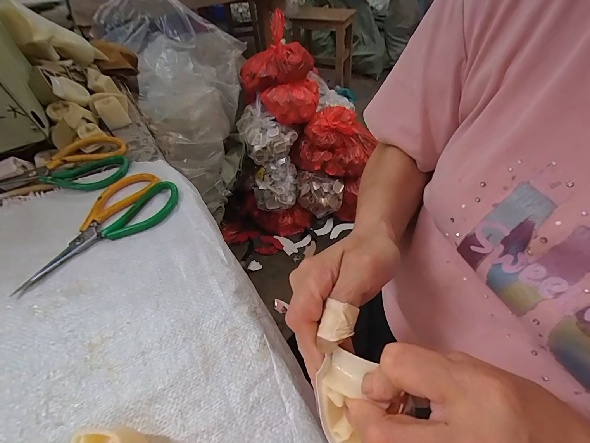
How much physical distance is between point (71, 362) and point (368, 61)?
263.7 centimetres

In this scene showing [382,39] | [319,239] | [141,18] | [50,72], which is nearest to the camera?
[50,72]

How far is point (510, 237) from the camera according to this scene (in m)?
0.180

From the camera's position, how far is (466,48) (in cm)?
20.6

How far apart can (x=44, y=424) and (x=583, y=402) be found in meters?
0.379

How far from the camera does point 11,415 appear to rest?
22.8 centimetres

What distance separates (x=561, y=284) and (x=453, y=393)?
109mm

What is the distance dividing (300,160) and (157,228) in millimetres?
866

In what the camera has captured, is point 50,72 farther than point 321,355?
Yes

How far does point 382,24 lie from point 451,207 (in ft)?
9.156

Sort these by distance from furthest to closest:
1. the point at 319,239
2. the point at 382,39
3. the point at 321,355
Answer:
1. the point at 382,39
2. the point at 319,239
3. the point at 321,355

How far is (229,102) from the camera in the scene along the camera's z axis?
1012mm

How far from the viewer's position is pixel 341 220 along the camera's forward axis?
1250 mm

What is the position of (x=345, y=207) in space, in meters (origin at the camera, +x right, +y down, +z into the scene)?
(0.218, -0.061, 1.205)

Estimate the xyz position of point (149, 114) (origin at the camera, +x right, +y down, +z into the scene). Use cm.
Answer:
(-42.7, -31.3, 81.9)

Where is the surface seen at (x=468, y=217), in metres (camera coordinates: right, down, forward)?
(0.126, -0.003, 0.203)

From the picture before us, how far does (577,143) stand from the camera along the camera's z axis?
0.160 metres

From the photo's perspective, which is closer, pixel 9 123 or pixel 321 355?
pixel 321 355

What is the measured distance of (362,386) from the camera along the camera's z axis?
153 millimetres

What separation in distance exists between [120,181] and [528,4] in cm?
43.9

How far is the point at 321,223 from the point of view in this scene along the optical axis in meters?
1.231

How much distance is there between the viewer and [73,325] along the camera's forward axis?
10.67 inches

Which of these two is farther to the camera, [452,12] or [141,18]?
[141,18]
